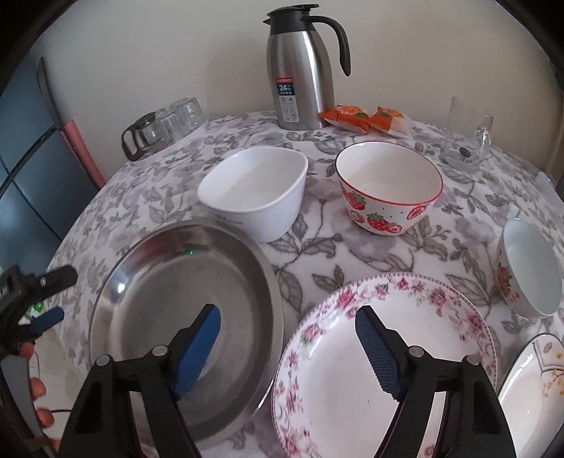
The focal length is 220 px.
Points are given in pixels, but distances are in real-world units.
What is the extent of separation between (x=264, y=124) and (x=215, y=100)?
246 millimetres

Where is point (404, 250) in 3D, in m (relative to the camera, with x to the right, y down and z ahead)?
(0.121, 0.002, 0.198)

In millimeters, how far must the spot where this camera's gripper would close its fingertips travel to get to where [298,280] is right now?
73

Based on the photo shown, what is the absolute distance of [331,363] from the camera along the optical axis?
14.8 cm

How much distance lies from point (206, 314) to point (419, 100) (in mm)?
585

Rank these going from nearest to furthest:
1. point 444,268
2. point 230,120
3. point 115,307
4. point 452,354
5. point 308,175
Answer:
point 452,354, point 444,268, point 115,307, point 308,175, point 230,120

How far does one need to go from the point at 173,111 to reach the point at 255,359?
59.5cm

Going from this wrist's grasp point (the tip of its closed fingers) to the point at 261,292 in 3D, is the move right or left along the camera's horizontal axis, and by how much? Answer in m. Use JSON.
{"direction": "left", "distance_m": 0.022}

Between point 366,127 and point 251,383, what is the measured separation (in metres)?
0.410

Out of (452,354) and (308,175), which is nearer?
(452,354)

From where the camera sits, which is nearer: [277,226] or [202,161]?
[277,226]

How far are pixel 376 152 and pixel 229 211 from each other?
0.184m

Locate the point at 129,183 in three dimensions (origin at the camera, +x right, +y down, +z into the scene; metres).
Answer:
(-0.384, -0.160, 0.415)

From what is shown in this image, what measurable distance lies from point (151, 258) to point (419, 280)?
11.39 inches

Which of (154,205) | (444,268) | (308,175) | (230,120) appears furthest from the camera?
(230,120)

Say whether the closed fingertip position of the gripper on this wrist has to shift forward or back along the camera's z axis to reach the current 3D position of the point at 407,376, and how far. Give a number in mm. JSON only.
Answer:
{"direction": "back", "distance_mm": 70}

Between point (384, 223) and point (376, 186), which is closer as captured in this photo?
point (384, 223)

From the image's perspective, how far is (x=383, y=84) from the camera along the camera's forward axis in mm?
360

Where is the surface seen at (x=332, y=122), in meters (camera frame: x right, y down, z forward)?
(0.088, -0.241, 0.357)

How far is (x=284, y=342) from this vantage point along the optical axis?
16.9cm

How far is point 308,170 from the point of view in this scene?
0.974 ft

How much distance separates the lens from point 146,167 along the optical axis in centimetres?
44.5

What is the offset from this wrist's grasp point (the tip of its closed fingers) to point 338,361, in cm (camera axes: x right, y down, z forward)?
(3.9, 5.1, 1.9)

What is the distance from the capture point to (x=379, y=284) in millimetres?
161

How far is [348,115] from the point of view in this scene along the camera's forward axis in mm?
337

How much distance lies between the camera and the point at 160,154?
1.484 feet

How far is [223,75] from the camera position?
17.87 inches
